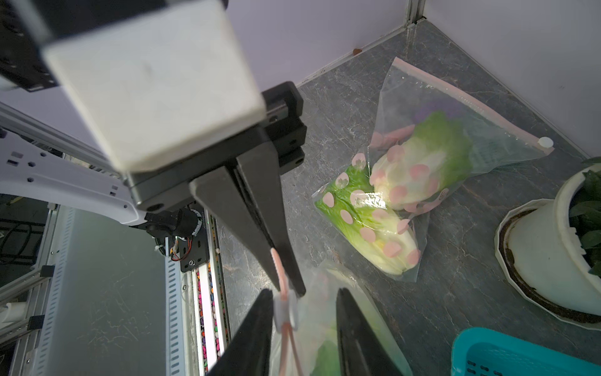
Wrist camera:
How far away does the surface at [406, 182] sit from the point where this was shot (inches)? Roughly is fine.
Roughly 11 in from the viewpoint.

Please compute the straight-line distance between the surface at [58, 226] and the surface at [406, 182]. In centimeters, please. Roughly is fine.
My estimate is 102 cm.

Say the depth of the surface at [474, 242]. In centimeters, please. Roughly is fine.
35 cm, roughly.

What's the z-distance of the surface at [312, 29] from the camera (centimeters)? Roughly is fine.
It's 55 cm away.

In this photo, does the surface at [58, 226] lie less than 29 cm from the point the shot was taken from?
No.

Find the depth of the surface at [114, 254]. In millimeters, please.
About 569 mm.

